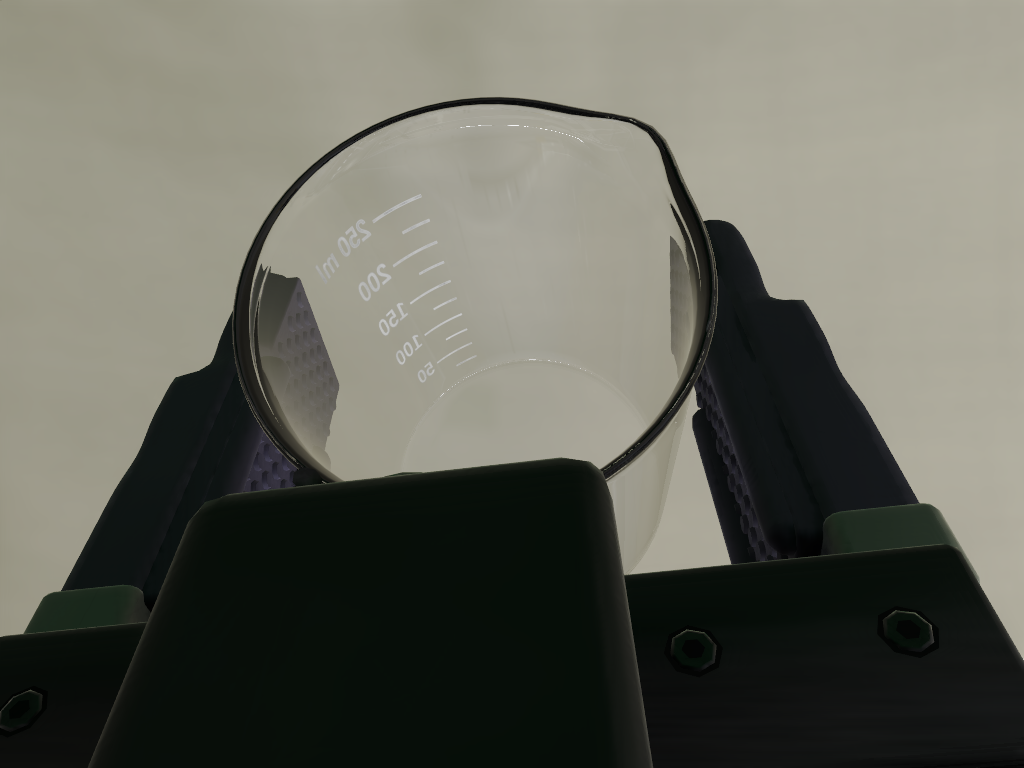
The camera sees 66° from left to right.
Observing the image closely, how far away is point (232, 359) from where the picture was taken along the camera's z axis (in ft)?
0.428

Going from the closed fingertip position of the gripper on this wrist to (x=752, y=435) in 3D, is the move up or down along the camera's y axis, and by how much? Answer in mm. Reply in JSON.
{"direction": "down", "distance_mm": 21}

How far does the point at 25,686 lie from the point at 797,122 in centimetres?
22.7

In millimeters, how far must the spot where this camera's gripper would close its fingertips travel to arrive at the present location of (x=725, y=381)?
60

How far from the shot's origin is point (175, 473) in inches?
4.29

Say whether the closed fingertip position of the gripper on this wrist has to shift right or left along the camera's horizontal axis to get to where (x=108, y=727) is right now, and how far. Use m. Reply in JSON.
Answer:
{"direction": "left", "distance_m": 0.020}

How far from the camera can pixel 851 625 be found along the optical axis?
0.219 ft

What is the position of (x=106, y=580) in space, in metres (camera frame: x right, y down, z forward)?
(-0.049, 0.024, 0.095)

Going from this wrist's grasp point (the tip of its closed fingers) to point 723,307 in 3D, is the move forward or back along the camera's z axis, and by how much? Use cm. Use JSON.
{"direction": "back", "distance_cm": 3.5}

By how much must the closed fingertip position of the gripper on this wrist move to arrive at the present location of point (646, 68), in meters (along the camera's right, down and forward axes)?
(0.043, -0.077, 0.071)

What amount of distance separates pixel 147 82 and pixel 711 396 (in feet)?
0.737

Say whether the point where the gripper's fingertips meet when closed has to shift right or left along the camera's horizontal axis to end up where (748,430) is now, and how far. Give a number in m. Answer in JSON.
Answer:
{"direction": "right", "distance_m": 0.034}

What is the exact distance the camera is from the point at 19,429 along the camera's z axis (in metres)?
0.362

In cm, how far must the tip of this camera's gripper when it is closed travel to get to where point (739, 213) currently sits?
12.2

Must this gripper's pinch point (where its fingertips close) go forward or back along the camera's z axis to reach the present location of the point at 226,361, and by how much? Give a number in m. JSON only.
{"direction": "back", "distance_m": 0.028}

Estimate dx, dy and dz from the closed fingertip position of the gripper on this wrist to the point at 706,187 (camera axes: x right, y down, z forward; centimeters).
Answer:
(6.4, -4.6, 8.6)

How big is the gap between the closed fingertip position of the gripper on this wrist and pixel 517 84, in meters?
0.110

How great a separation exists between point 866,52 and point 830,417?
161 millimetres

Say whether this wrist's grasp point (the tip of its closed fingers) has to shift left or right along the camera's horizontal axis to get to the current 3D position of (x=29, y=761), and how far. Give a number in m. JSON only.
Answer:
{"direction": "left", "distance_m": 0.038}

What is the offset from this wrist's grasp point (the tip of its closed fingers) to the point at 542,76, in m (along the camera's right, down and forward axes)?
(0.013, -0.077, 0.077)
